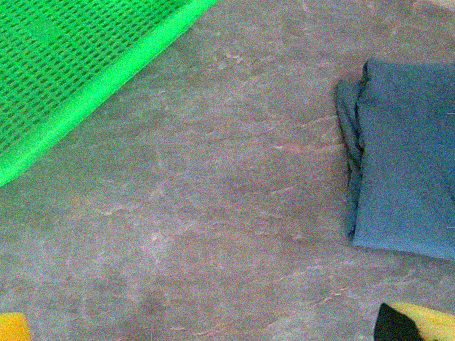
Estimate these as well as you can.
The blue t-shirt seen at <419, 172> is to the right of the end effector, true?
Yes.
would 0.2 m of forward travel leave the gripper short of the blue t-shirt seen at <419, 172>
Yes.
